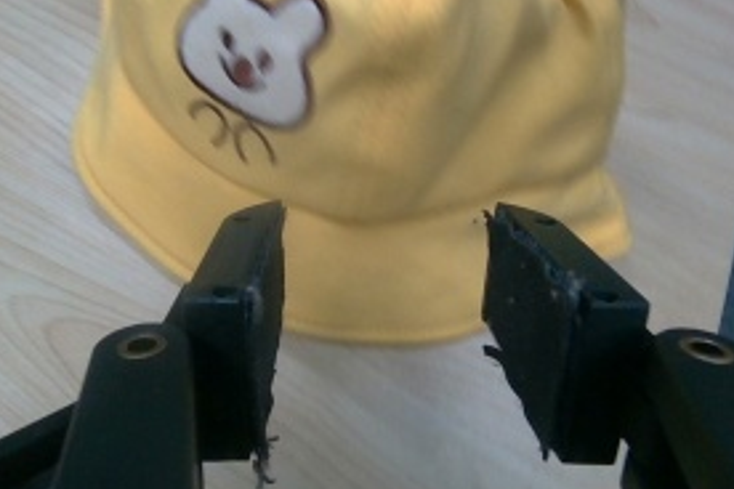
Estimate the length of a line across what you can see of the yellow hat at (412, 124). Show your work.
Physical size ≈ 18.0 cm
Edge pixels: (78, 124), (610, 124)
Size in pixels = 610 - 78 = 532 px
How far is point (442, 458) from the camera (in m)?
0.181
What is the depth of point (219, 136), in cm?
16.4
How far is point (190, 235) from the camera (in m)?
0.187
